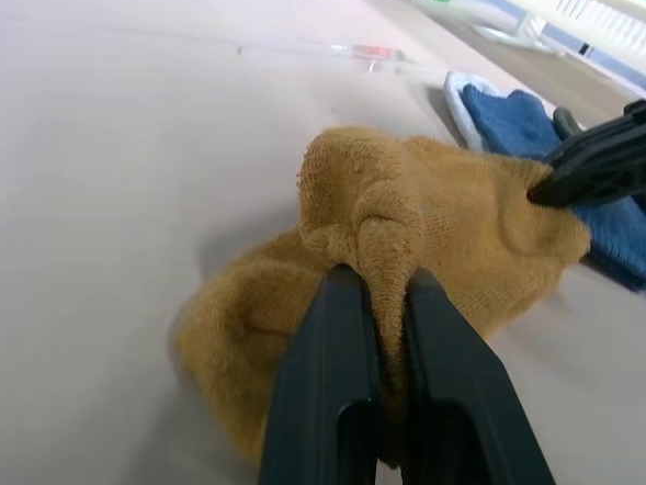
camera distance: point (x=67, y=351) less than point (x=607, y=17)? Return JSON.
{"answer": true}
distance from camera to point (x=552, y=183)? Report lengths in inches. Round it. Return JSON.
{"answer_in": 7}
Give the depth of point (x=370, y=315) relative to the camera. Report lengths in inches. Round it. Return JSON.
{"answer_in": 3}
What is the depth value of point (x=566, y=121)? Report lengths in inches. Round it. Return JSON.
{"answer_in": 11}
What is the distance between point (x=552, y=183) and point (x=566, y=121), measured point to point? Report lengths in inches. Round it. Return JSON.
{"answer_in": 5}
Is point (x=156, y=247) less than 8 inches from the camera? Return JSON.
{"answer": true}
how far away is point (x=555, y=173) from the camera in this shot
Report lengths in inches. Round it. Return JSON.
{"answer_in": 7}
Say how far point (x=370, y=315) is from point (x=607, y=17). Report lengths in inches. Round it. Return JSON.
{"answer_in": 19}
